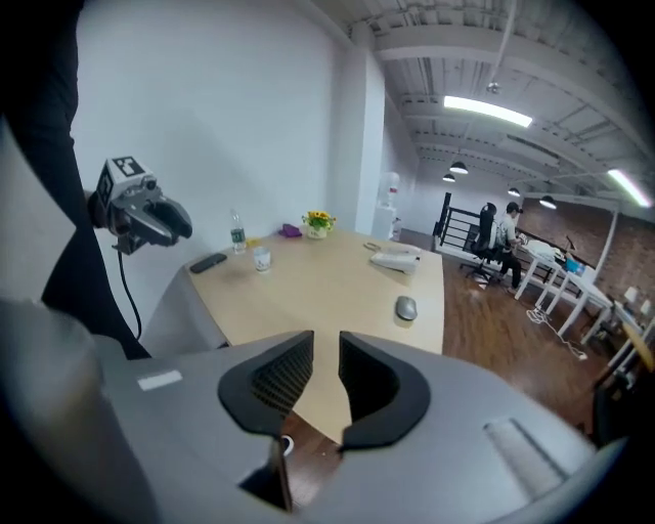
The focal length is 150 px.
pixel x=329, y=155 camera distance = 120.2 centimeters
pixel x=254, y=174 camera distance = 76.8 centimeters
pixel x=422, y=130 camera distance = 313.2 centimeters
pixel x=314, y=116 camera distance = 92.4 centimeters
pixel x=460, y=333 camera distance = 114.8 centimeters
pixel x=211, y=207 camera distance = 64.2 centimeters
